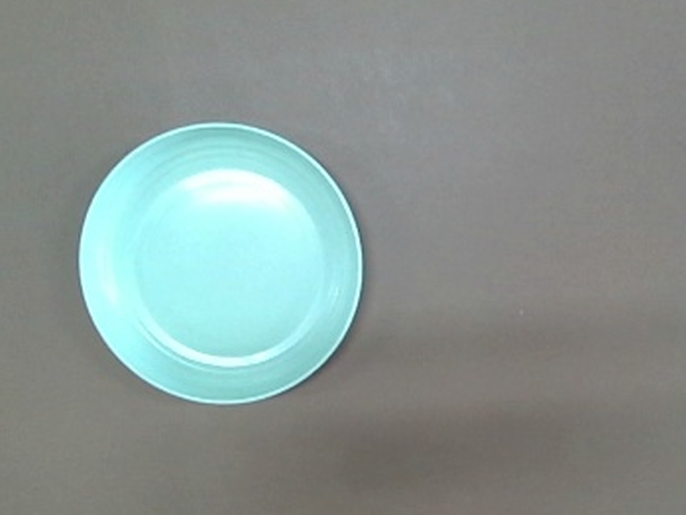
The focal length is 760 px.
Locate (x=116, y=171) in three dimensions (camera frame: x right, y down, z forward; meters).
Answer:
(-0.155, -0.059, 0.545)

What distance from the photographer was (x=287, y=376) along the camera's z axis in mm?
550

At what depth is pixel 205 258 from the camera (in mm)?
565

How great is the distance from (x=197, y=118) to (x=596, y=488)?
404 millimetres

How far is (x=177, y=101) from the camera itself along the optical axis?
56.2 cm

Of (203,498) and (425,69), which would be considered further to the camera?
(203,498)

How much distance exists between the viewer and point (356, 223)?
21.97 inches

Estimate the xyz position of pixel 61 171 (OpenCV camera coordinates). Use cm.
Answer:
(-20.3, -6.1, 57.3)

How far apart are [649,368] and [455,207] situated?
0.622 feet

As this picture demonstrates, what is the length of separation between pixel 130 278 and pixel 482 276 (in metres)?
0.256

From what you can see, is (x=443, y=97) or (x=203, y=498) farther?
(x=203, y=498)

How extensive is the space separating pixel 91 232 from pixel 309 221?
0.500 ft

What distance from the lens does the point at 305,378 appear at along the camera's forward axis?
0.544 metres

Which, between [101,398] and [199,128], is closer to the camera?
[199,128]

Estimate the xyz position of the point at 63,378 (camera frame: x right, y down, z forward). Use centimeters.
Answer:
(-20.8, 9.1, 58.6)

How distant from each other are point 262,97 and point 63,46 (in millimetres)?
146

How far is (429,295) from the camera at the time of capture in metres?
0.558

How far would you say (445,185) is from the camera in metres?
0.551

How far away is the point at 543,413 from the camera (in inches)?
21.91

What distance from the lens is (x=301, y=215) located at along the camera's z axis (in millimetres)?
556

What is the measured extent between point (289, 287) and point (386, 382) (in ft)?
0.328
